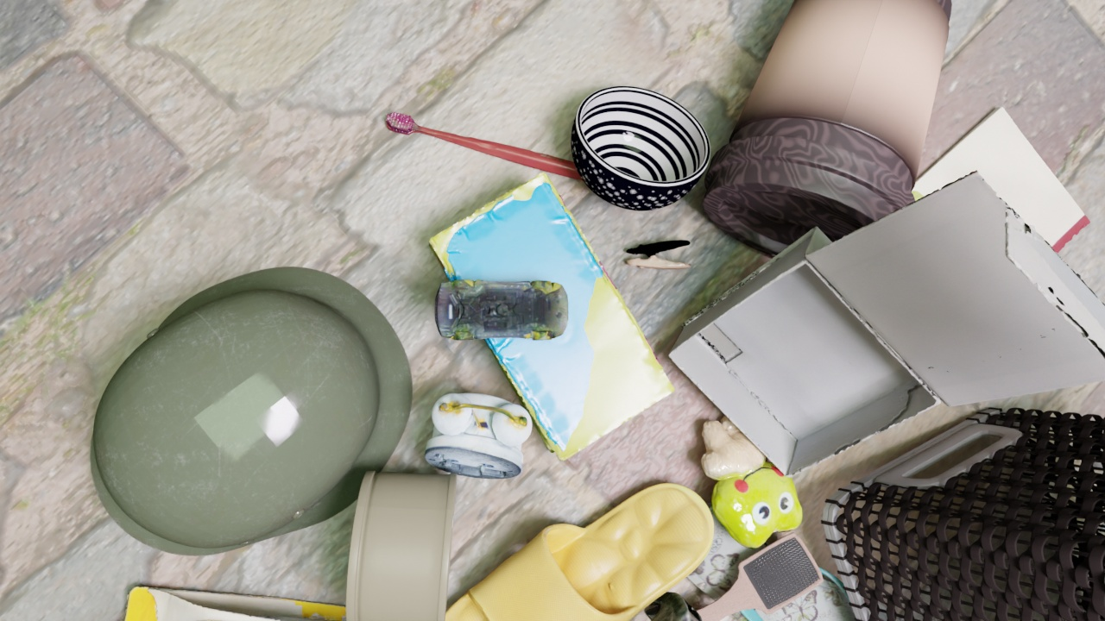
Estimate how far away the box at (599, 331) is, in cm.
68.8
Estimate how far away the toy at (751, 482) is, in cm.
71.5
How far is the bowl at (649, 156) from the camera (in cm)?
69.7
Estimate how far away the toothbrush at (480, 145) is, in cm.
71.2
